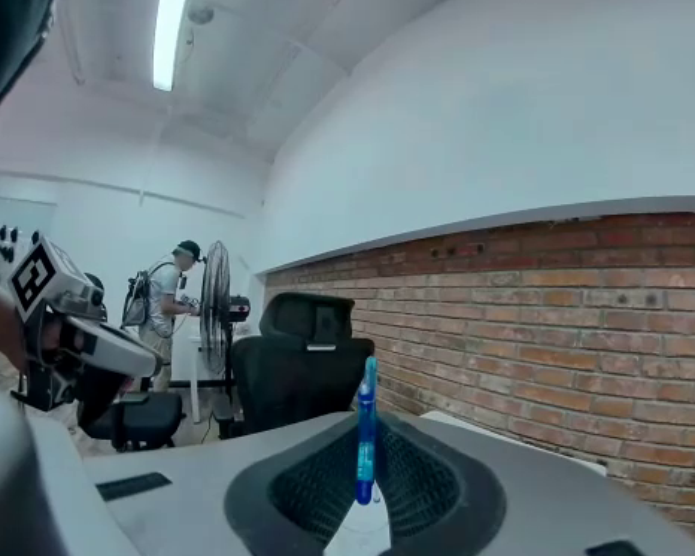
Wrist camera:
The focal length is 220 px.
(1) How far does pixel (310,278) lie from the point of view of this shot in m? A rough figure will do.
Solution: 1.7 m, roughly.
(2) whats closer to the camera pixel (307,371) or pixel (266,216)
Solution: Closer: pixel (307,371)
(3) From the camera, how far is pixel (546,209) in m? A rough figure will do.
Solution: 0.5 m from the camera.
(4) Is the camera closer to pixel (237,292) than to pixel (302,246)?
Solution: no
